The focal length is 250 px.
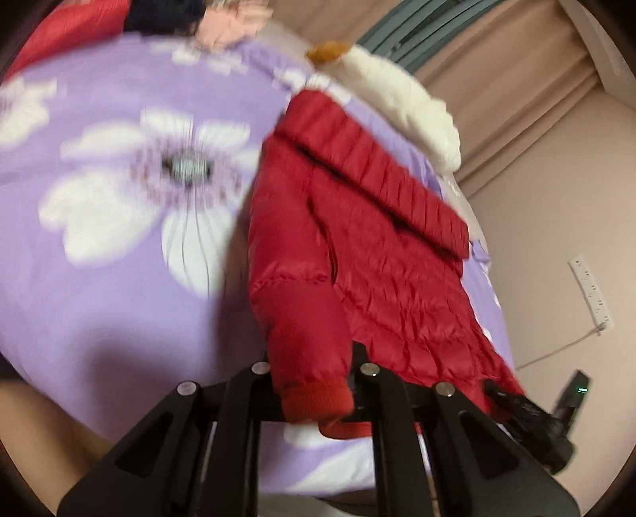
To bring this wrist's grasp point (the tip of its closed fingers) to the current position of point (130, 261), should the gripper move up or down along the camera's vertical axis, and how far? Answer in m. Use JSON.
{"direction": "up", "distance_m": 0.035}

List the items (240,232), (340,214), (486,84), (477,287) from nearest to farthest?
(240,232) → (340,214) → (477,287) → (486,84)

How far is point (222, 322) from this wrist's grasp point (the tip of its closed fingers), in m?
0.061

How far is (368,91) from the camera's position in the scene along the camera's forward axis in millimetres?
589

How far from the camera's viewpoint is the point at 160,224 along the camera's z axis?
0.471 feet

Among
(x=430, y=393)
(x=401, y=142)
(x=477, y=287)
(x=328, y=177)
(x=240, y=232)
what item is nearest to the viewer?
(x=430, y=393)

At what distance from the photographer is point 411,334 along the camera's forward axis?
0.221m

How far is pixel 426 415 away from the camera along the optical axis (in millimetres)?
67

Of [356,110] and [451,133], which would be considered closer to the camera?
[356,110]

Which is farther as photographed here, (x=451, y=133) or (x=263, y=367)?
(x=451, y=133)

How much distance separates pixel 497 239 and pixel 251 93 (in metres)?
1.408

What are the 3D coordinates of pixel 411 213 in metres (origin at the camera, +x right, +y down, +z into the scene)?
(0.138, -0.072, 0.342)

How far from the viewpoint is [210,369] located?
0.122 m

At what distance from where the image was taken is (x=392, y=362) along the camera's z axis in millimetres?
181

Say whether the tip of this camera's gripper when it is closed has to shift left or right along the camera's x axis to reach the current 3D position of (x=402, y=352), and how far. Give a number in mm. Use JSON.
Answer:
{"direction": "right", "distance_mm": 73}

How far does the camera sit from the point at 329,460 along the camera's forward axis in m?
0.149

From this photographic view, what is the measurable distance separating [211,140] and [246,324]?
0.639ft

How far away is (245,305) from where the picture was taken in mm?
159

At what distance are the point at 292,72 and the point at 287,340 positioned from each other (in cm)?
66.0

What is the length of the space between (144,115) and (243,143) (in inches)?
4.93

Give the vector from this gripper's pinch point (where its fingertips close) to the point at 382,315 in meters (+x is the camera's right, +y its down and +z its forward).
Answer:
(0.056, 0.012, 0.076)

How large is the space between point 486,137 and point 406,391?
1.683m

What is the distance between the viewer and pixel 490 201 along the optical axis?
1.290 metres

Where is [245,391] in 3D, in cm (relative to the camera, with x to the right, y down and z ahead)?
(-2.3, 4.1, 6.8)

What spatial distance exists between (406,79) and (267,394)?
33.12 inches

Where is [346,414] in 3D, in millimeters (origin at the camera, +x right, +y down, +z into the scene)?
(9, 47, 66)
